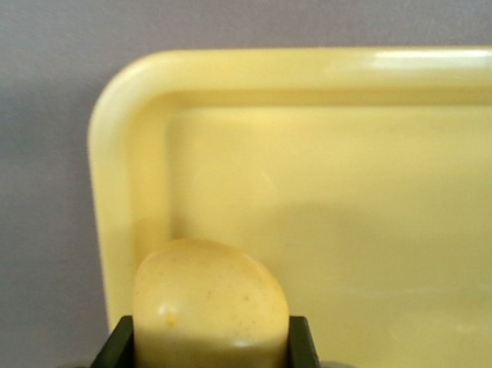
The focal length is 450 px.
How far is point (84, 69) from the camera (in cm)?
20.0
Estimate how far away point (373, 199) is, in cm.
20.4
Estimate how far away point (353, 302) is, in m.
0.217
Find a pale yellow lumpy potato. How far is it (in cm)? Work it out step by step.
Location: (211, 315)
Edge pixels: (135, 350), (285, 354)
Size in the image = sqrt((285 - 135)^2 + (354 - 350)^2) = 150 px
Actual size: about 4.5 cm
Distance = focal length * actual size / size in the image = 450 * 4.5 / 150 = 13.5 cm
